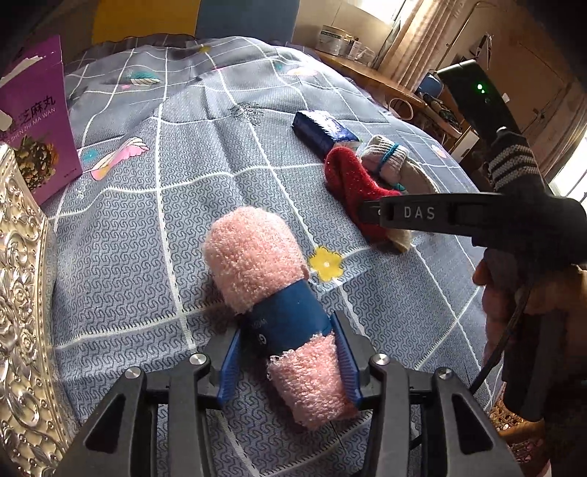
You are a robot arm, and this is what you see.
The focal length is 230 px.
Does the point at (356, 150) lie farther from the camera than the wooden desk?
no
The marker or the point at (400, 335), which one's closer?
no marker visible
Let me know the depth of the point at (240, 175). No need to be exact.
about 0.18 metres
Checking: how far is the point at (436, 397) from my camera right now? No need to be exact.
about 0.05 metres
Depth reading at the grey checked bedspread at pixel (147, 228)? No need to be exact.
about 0.13 metres
